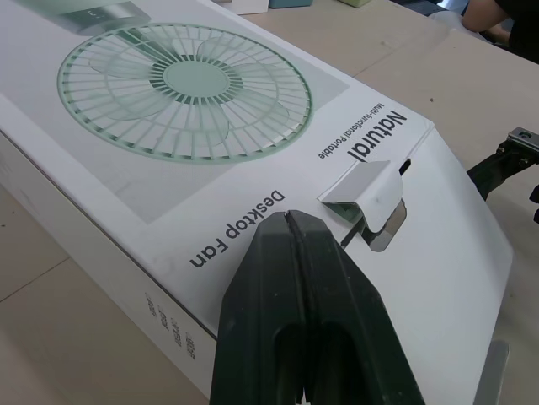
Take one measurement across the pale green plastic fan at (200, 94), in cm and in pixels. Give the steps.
Actual span ≈ 10.7 cm
Edge pixels: (58, 79), (312, 107)
Span in pixels = √((312 - 58)² + (107 - 79)²) = 256 px
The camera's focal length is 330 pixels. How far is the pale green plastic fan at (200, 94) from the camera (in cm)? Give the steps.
Depth = focal length × actual span / span in pixels = 330 × 10.7 / 256 = 13.8 cm
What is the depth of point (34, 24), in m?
0.150
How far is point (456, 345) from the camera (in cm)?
12.1
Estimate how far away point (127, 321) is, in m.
0.151
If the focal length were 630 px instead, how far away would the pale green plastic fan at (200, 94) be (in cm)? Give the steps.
Depth = focal length × actual span / span in pixels = 630 × 10.7 / 256 = 26.3 cm
